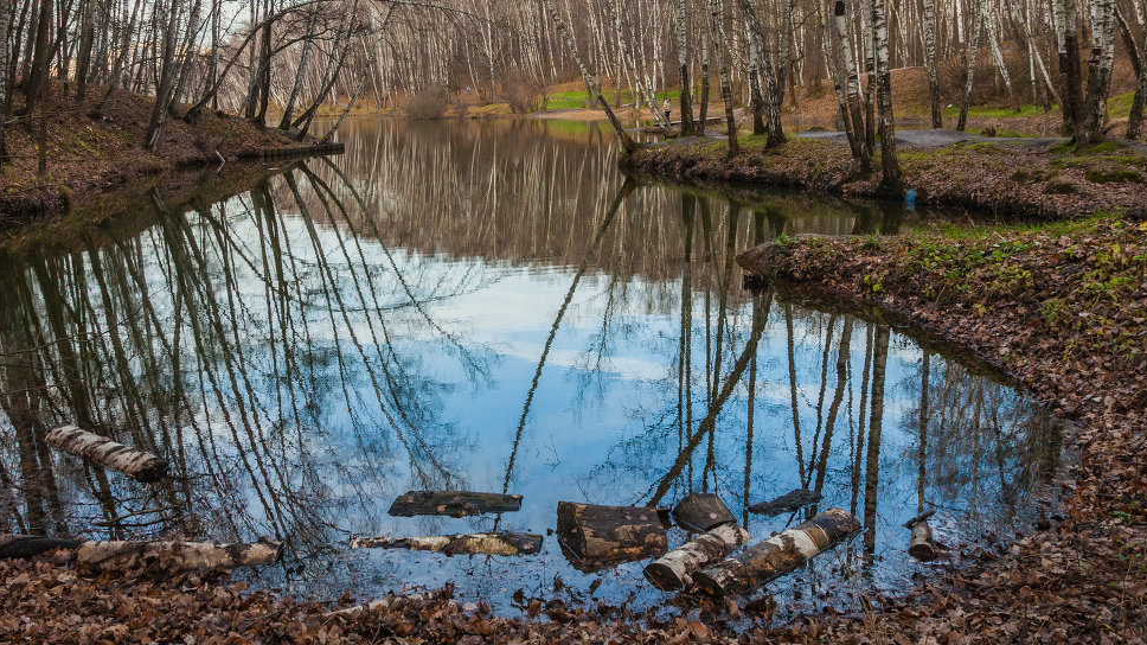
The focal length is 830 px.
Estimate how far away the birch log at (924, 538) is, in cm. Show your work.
Edge pixels: (919, 520), (927, 561)
True size ≈ 25.6 cm
Size in pixels = sqrt((927 - 919)^2 + (561 - 520)^2) = 42 px
Depth = focal length * true size / size in pixels = 830 * 25.6 / 42 = 505.9 cm
